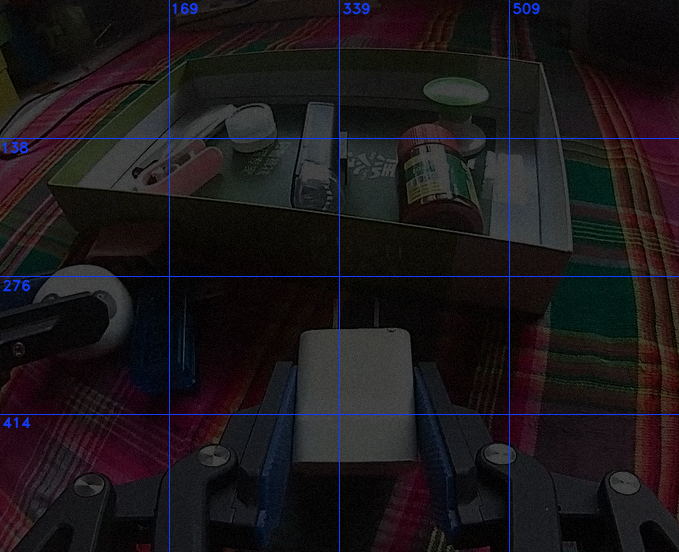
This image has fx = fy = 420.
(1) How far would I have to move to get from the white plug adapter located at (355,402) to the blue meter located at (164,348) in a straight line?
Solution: 7.4 cm
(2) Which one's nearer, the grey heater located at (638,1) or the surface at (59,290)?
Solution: the surface at (59,290)
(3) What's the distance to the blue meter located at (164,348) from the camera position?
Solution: 13.8 cm
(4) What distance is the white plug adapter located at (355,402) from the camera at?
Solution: 10.5 cm
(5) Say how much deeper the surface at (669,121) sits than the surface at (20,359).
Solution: 11.8 cm
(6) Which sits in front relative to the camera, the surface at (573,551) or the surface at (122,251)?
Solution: the surface at (573,551)
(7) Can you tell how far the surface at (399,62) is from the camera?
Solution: 22.6 cm
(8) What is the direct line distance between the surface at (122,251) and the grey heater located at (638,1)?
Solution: 38.7 cm
